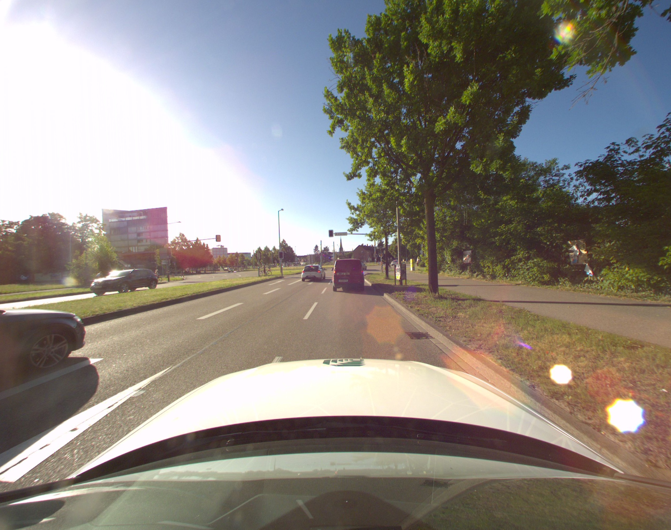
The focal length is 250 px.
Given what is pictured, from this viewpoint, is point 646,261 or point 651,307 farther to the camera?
point 646,261

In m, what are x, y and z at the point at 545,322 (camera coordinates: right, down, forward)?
(4.36, 1.22, 5.32)

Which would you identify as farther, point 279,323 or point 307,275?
point 307,275

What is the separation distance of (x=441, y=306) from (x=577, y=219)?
7021mm

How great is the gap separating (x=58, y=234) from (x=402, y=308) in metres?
80.2

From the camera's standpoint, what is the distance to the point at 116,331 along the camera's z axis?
6058 millimetres

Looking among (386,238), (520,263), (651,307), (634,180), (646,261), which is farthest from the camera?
(386,238)

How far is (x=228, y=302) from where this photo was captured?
1047cm

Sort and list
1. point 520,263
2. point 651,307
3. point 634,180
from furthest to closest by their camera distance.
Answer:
1. point 520,263
2. point 634,180
3. point 651,307

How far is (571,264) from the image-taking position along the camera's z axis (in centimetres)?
937

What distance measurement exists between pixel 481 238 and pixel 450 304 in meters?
9.44

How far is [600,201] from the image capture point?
843cm

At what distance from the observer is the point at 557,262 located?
10.2 m

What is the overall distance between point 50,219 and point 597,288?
86.7 m

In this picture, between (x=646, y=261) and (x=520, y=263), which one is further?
(x=520, y=263)

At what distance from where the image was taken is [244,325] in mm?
6220

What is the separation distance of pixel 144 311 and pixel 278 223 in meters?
30.7

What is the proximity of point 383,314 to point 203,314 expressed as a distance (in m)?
5.59

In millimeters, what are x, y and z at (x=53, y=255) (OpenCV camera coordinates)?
(-61057, -1617, 53461)

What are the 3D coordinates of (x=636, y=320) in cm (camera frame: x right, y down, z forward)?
(600, 113, 508)

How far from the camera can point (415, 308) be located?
7496 mm

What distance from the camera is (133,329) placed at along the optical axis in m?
6.13

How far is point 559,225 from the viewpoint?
9.97m
